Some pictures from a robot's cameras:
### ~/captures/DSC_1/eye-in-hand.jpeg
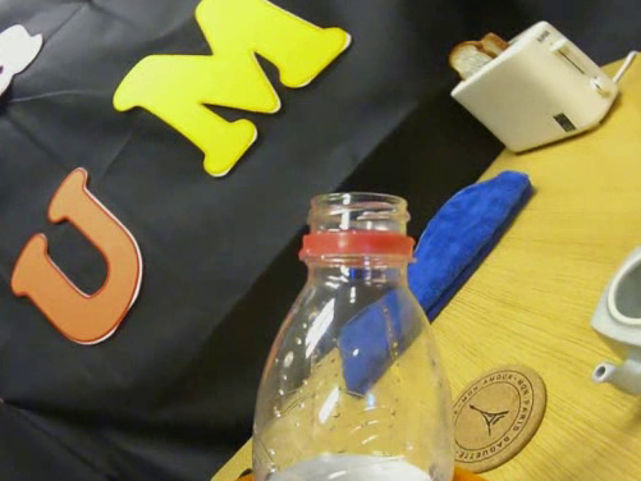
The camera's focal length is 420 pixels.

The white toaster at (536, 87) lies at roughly 40.7cm from the camera.
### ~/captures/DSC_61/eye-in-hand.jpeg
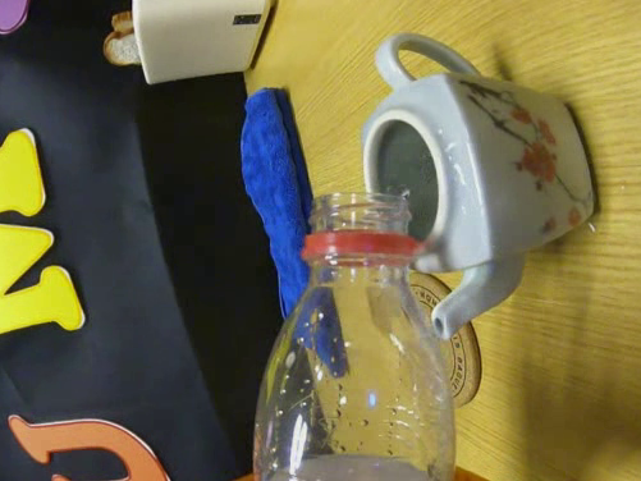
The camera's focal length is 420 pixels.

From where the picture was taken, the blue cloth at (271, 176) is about 44.1cm away.
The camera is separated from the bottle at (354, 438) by 7.4cm.
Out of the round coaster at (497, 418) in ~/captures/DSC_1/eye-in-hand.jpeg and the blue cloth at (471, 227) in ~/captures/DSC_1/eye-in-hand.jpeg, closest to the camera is the round coaster.
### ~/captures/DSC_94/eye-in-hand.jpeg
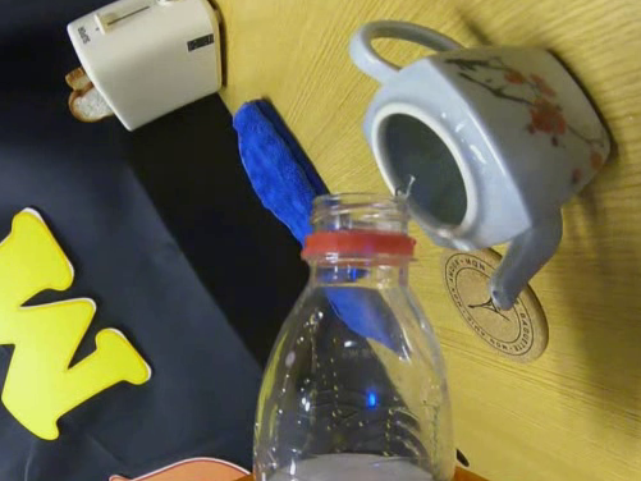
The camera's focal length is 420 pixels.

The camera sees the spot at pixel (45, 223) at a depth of 50.7cm.
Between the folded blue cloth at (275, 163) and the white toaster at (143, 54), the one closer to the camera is the white toaster.
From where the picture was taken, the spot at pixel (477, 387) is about 35.0cm away.
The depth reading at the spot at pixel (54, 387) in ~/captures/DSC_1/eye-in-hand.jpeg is 59.0cm.
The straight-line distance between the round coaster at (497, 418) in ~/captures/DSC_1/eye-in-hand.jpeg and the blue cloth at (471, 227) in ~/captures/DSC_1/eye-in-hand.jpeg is 29.4cm.
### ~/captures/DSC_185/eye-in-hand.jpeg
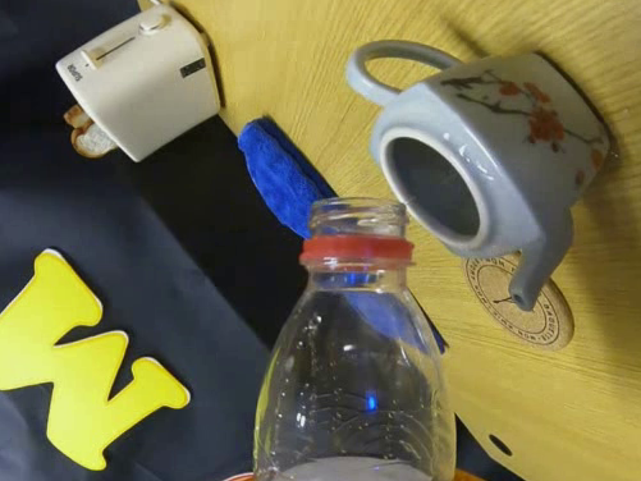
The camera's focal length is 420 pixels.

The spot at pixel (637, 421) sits 18.3cm from the camera.
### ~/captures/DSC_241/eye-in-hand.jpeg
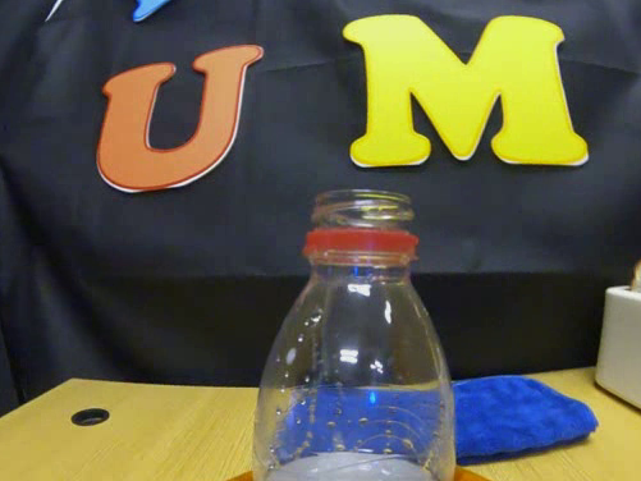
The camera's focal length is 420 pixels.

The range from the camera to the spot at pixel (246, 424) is 39.7cm.
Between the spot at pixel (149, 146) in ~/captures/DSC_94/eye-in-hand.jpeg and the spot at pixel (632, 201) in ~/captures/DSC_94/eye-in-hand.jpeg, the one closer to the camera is the spot at pixel (632, 201) in ~/captures/DSC_94/eye-in-hand.jpeg.
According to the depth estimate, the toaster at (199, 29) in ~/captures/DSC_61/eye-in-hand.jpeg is 36.4cm from the camera.
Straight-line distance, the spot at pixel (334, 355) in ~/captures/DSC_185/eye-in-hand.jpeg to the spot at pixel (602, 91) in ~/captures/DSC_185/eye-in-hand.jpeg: 12.8cm.
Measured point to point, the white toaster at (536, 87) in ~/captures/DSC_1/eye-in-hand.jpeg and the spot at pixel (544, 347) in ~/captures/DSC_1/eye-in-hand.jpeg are 35.2cm apart.
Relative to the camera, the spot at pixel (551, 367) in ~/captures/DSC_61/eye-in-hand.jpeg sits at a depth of 15.2cm.
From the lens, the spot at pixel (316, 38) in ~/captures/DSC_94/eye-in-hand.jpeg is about 25.4cm away.
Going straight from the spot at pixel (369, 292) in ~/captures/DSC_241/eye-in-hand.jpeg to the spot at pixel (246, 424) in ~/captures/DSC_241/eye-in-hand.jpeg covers 38.3cm.
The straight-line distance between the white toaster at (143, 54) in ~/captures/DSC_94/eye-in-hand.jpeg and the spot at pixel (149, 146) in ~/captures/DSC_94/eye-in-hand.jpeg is 22.3cm.
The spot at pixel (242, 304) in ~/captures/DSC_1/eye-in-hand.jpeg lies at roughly 59.1cm from the camera.
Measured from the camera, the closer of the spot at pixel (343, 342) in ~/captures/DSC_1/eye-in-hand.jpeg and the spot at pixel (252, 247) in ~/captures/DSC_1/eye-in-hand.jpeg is the spot at pixel (343, 342) in ~/captures/DSC_1/eye-in-hand.jpeg.
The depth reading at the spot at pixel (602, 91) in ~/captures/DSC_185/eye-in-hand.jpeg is 10.5cm.
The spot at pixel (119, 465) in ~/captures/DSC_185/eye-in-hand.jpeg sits 51.8cm from the camera.
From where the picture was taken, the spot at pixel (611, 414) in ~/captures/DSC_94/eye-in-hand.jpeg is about 17.2cm away.
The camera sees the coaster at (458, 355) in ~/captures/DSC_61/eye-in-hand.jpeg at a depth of 21.5cm.
